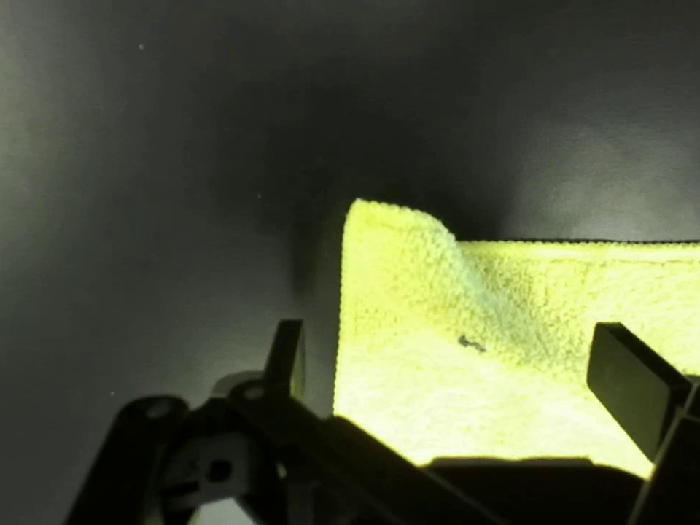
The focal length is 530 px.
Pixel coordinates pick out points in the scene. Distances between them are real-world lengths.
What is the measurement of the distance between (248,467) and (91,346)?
94mm

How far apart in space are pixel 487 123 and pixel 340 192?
4.9cm

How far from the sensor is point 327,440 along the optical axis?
0.092 metres

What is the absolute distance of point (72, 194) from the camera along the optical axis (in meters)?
0.162

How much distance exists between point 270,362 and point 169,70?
3.43 inches

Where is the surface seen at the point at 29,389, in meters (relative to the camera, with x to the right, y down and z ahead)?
(-0.111, 0.044, 0.185)

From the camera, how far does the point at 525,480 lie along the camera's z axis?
0.092 metres

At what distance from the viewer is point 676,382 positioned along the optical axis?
0.411 feet

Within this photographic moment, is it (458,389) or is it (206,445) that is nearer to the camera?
(206,445)

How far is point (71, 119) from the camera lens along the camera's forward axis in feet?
0.506

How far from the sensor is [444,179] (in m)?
0.168

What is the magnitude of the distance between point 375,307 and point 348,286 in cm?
1.1

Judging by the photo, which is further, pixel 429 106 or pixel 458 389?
pixel 458 389

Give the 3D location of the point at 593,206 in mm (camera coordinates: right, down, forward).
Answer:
(79, -18, 175)

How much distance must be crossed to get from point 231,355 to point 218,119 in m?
0.079

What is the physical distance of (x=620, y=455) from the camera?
0.201 meters

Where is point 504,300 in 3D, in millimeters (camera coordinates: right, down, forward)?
(51, 12, 178)

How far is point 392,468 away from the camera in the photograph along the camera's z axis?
0.085m

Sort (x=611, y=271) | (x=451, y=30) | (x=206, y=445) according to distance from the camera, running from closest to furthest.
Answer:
(x=206, y=445) < (x=451, y=30) < (x=611, y=271)

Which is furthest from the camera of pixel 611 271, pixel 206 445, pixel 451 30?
pixel 611 271

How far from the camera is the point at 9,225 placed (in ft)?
0.539

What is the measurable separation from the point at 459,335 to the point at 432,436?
0.048 meters
